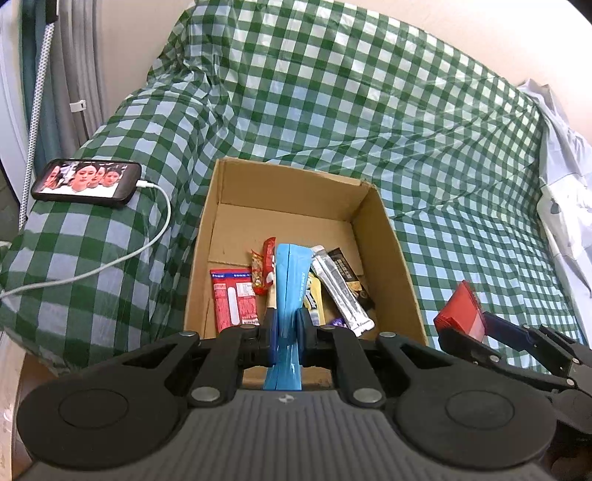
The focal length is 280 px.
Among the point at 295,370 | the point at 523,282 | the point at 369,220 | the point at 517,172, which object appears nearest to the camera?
the point at 295,370

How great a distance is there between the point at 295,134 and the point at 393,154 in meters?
0.255

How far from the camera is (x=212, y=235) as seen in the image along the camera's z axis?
43.1 cm

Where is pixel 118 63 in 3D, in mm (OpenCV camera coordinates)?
(-574, -622, 638)

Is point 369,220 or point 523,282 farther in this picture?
point 523,282

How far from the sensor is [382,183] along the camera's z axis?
65.3 centimetres

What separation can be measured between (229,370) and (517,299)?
77.4cm

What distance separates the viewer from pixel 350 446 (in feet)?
0.138

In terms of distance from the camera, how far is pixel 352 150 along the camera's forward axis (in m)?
0.619

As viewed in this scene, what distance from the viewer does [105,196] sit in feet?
0.870

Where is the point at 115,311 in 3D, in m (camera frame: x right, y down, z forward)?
(-0.183, 0.068, 0.244)

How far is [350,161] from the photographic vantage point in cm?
62.5

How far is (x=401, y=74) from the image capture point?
55.8 cm

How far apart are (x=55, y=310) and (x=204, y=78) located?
1.866ft

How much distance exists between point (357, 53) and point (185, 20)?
432mm

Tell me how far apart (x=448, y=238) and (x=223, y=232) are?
21.20 inches

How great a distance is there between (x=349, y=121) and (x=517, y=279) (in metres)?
0.642

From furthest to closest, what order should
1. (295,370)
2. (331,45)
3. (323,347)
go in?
(331,45)
(295,370)
(323,347)

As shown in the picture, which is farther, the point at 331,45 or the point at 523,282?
the point at 523,282

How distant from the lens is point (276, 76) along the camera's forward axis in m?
0.563

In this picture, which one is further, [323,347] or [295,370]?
[295,370]

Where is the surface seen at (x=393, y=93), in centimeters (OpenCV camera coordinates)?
(27.0, -39.4, 58.7)

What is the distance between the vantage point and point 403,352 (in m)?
0.084
